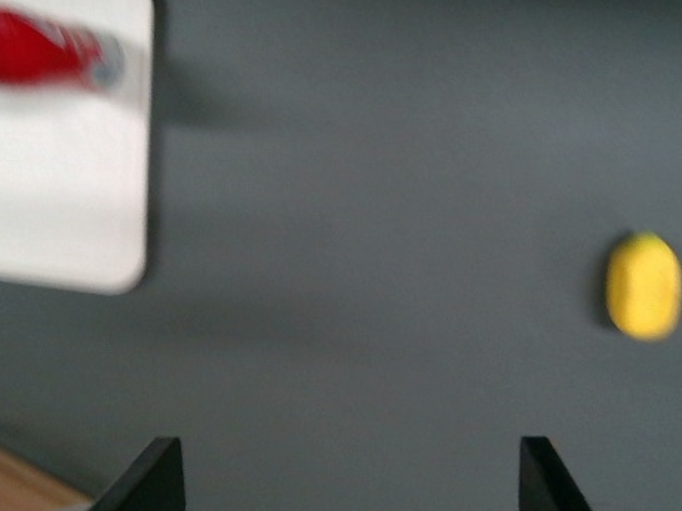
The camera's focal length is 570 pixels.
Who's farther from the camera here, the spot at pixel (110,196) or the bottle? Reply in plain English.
Between the spot at pixel (110,196) and the bottle, the more distant from the lens is the spot at pixel (110,196).
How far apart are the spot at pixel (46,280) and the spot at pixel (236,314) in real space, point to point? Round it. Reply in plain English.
The spot at pixel (46,280) and the spot at pixel (236,314) are 6 inches apart.
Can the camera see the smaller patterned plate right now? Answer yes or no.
no
